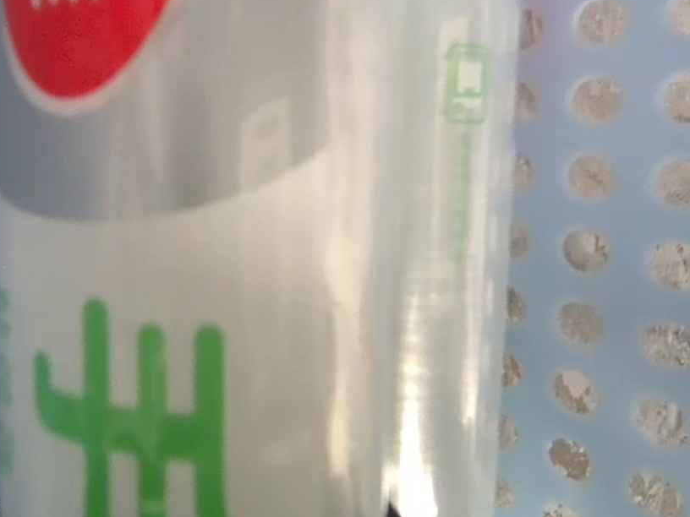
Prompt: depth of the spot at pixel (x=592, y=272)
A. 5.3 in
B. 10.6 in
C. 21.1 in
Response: A. 5.3 in

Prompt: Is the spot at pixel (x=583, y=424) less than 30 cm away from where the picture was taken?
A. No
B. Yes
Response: B. Yes

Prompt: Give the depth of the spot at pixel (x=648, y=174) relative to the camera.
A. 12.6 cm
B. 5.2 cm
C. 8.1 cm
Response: A. 12.6 cm

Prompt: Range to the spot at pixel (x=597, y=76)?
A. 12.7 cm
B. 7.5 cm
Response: A. 12.7 cm

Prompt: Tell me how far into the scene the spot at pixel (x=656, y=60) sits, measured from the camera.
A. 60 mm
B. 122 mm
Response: B. 122 mm

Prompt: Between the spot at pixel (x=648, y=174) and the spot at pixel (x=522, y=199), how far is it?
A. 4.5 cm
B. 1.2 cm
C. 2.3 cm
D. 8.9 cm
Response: C. 2.3 cm

